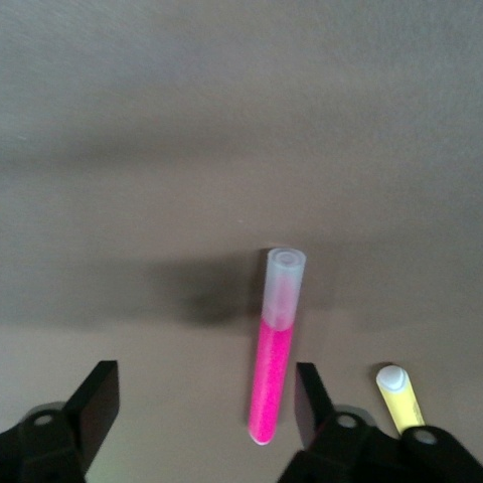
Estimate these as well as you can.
Relative to the camera, the pink marker sits at a depth of 18.8 centimetres.
To grasp the pink marker, the gripper must open about 1.6 centimetres.
